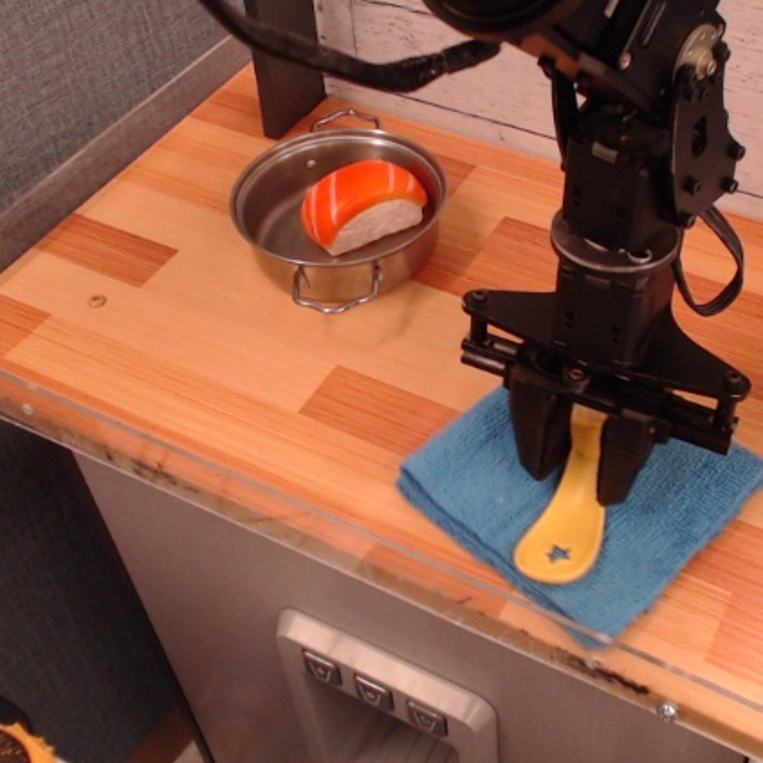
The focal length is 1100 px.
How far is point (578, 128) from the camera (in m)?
0.322
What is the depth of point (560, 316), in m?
0.359
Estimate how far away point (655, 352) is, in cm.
36.7
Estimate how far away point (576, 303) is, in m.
0.353
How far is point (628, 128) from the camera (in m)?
0.323
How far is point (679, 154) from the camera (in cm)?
30.2
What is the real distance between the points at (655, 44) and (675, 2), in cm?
1.1
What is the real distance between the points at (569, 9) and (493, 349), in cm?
17.9
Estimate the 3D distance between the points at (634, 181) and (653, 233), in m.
0.025
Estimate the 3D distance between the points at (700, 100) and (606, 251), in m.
0.057
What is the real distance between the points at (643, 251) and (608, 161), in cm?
3.2
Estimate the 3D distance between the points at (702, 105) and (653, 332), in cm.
9.8
